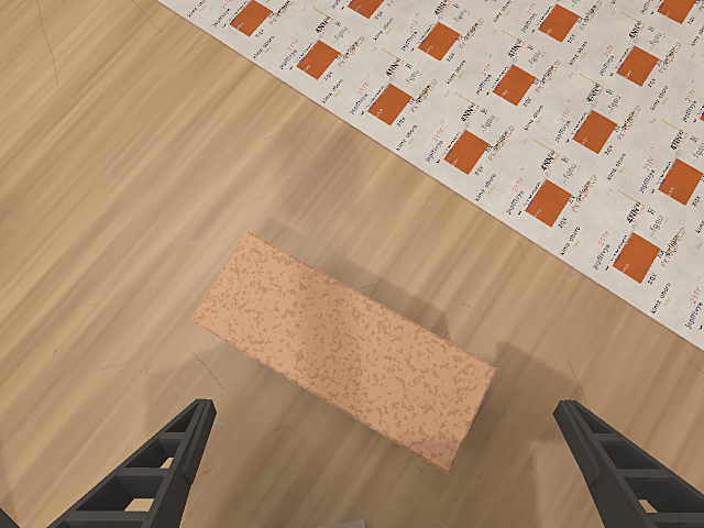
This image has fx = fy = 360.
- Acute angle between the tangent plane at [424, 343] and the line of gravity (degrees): 90
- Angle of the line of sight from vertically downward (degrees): 12
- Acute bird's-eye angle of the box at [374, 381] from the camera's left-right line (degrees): 29
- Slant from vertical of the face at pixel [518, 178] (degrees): 90
